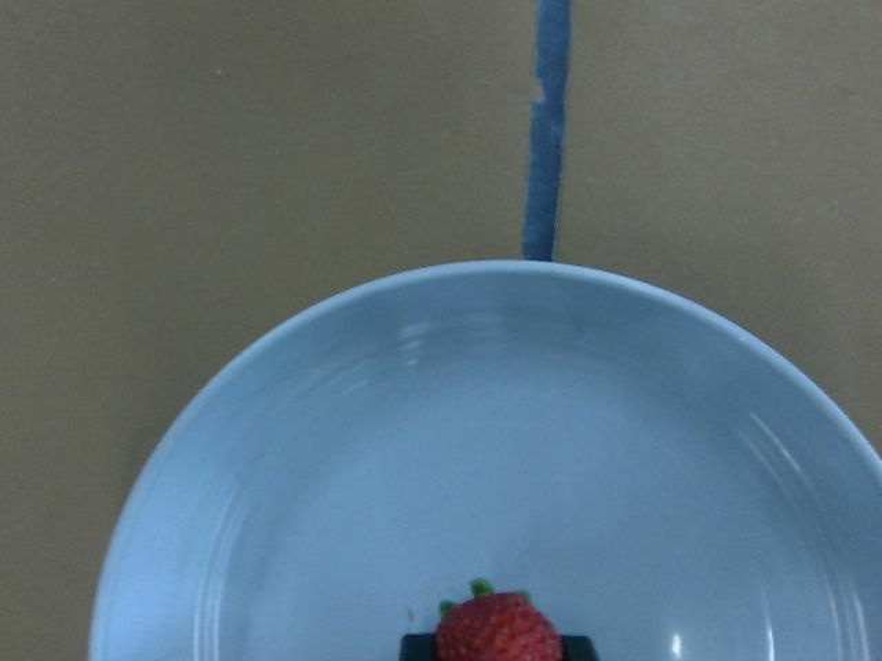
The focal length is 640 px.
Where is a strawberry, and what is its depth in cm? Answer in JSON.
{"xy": [494, 627], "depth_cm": 14.1}
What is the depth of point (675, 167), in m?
0.174
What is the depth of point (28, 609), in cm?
18.6
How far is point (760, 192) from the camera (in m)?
0.172
